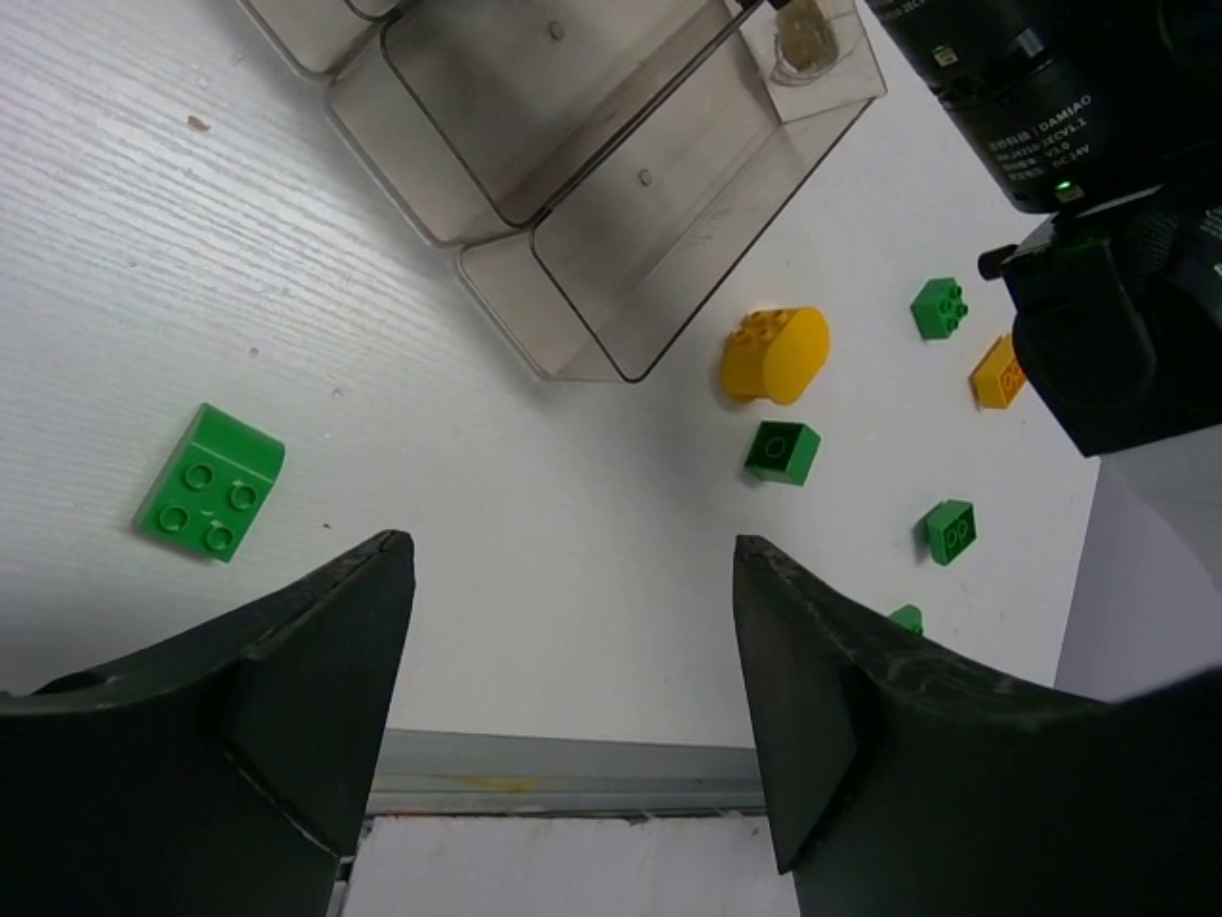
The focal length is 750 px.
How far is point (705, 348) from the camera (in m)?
0.418
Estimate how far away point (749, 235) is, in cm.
35.3
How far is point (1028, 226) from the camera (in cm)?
62.8
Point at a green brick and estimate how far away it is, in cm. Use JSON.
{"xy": [210, 491], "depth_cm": 25.7}
